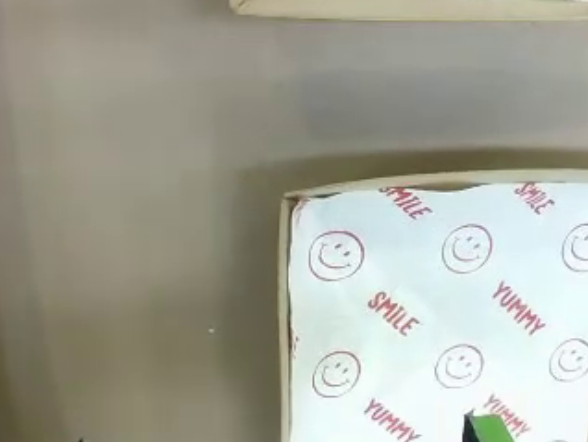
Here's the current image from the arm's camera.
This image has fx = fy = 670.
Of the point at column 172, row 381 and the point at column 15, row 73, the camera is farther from the point at column 172, row 381.
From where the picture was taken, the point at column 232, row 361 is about 0.226 meters away.
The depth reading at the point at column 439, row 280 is 0.223 meters.
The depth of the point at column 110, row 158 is 0.206 meters.
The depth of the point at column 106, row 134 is 0.204 meters.
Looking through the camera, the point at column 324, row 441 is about 0.237 meters away.
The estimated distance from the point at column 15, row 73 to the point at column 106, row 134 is 0.036 meters.
